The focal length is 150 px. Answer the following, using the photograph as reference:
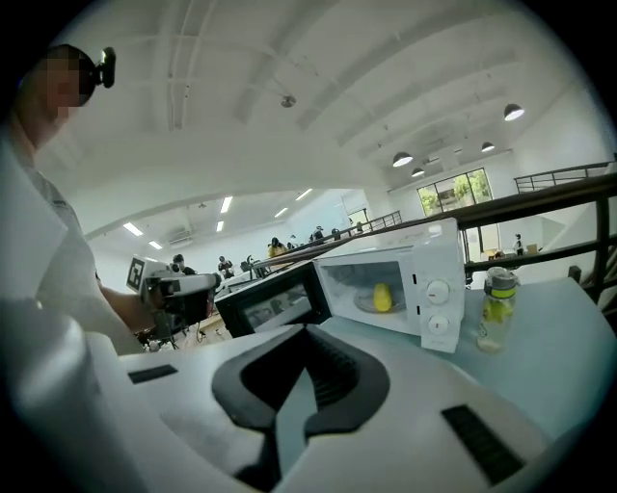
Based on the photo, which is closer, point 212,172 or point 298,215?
point 212,172

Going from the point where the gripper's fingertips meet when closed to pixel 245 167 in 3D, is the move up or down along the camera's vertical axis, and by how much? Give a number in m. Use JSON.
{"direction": "up", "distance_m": 1.391}

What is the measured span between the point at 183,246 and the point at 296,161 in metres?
4.983

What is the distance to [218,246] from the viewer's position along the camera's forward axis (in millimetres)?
5232

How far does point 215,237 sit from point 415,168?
26.543 feet

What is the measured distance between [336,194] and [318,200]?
2.431 ft

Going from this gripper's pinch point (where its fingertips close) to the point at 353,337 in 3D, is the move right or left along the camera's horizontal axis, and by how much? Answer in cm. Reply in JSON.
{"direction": "right", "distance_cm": 13.9}

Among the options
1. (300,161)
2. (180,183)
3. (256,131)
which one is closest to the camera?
(180,183)

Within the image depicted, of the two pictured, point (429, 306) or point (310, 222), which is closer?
point (429, 306)

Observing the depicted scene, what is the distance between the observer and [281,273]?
18.24 inches

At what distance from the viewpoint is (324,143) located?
3.241 m

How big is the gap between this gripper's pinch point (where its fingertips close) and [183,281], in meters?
0.200

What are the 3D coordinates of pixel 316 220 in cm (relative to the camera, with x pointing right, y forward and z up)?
(32.6, 545.0, 111.3)

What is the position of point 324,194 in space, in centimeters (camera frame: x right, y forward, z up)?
(61.6, 529.1, 209.4)

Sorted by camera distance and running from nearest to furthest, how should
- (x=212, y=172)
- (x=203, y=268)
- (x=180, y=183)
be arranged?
1. (x=180, y=183)
2. (x=212, y=172)
3. (x=203, y=268)

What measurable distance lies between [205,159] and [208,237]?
165.39 inches

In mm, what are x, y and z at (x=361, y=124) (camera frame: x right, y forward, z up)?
(1337, 2894, 3181)

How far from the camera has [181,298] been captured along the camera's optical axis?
0.184 metres

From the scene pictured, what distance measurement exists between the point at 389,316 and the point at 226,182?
240.9 cm

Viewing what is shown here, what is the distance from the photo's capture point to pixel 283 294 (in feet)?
1.558

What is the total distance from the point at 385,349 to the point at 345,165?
438.1 centimetres

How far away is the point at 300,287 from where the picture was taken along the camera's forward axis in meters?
0.497

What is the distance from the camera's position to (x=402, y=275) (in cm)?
27.4

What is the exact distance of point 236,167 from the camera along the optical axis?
77.34 inches

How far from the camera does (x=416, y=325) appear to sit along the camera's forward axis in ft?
0.880

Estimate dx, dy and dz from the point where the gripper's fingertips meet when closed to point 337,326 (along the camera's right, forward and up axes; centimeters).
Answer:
(10.9, 35.4, -20.9)

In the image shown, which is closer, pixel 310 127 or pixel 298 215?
pixel 310 127
